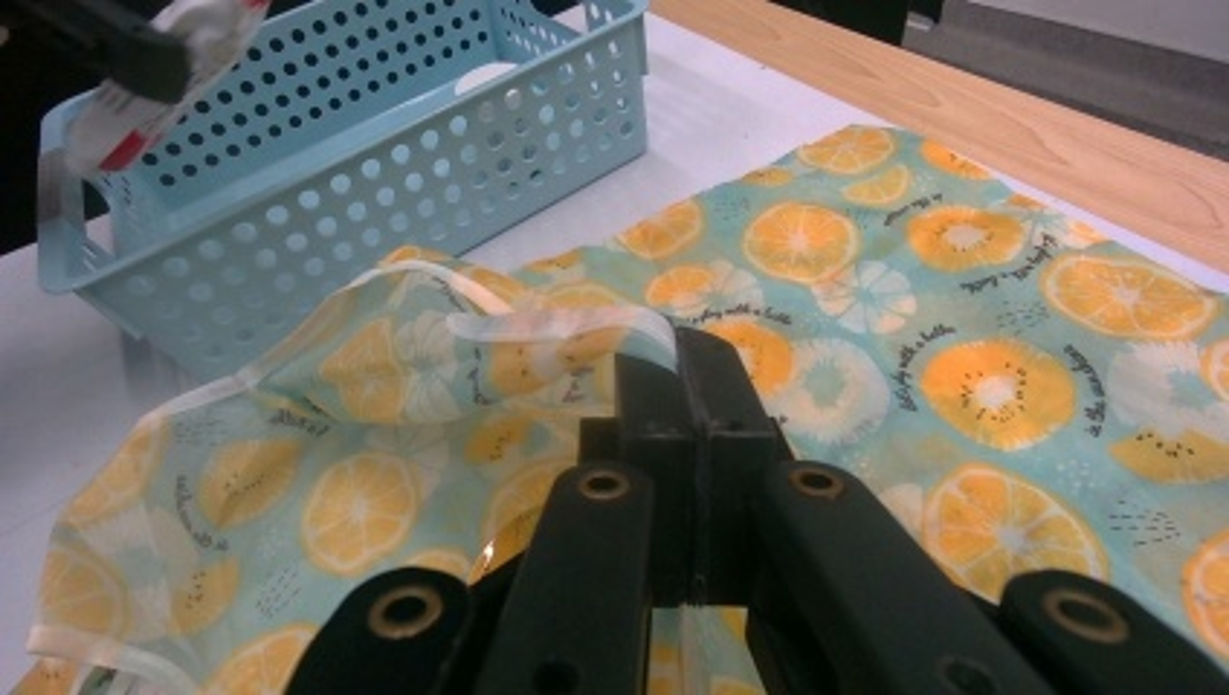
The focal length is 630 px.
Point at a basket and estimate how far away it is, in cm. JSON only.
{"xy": [360, 160], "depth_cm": 27.3}
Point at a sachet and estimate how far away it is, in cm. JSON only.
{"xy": [131, 99], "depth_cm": 22.1}
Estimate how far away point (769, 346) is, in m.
0.260
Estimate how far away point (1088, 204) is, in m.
0.310
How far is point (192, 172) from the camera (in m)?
0.418
